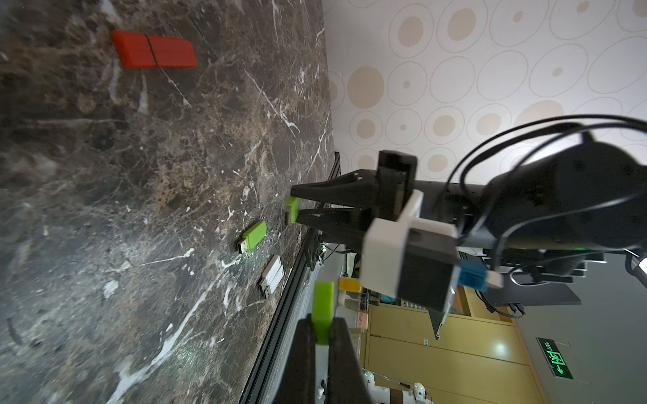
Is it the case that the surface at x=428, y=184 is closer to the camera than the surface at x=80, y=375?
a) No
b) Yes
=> a
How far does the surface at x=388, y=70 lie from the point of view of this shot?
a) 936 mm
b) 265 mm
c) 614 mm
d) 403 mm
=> c
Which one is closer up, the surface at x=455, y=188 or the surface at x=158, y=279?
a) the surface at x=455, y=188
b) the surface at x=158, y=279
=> b
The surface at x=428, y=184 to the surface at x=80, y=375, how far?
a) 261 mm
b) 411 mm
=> a
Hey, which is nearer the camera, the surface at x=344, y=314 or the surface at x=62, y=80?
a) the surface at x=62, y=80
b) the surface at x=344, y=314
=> a
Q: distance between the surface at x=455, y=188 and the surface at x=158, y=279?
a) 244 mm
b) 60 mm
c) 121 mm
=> a
